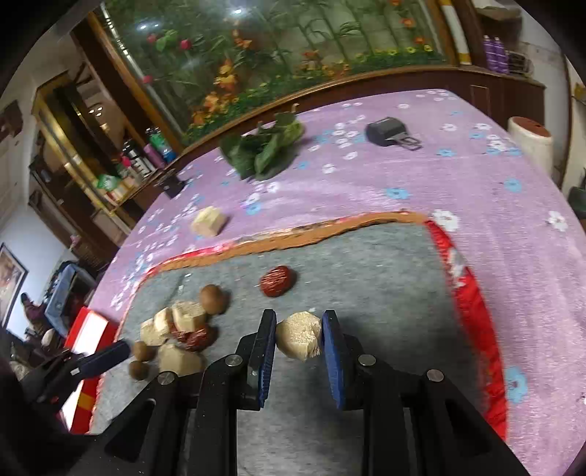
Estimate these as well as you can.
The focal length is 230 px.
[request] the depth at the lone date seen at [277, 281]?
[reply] 170 mm
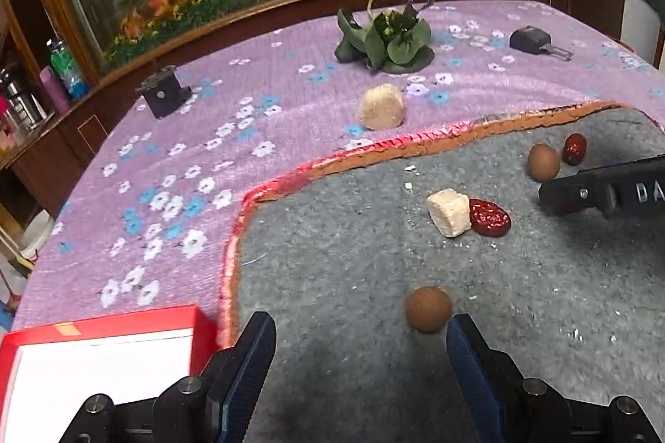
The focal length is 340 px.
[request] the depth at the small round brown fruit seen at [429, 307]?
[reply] 152 mm
